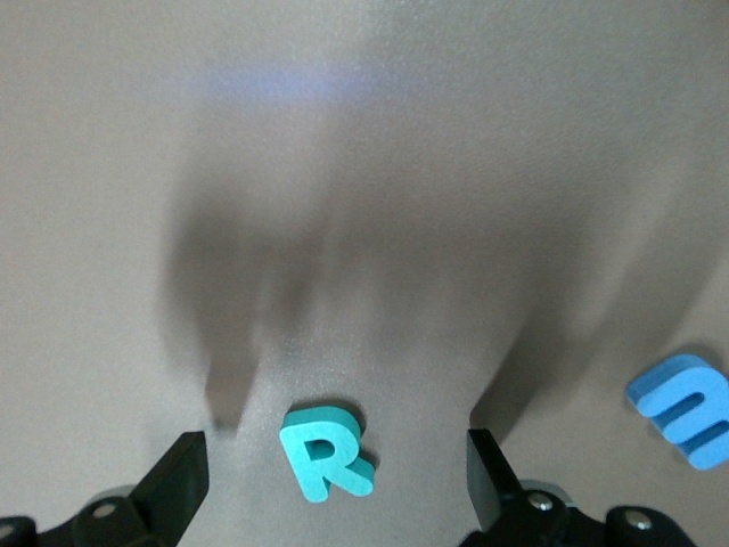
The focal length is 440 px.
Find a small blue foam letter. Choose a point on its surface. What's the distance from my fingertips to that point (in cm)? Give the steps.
Where the fingertips would meet: at (337, 436), depth ≈ 16.4 cm
Small blue foam letter: at (320, 438), depth ≈ 14.0 cm
Ahead = object depth − fingertip depth = 14.0 − 16.4 = -2.4 cm
Right of the fingertips ≈ -0.4 cm
Down from the fingertips ≈ -0.8 cm
Straight-line distance = √(ahead² + right² + down²) = √((-2.4)² + (-0.4)² + (-0.8)²) = 2.6 cm
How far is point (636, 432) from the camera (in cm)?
14.2
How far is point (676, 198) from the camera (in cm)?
11.7
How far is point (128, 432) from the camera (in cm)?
15.7
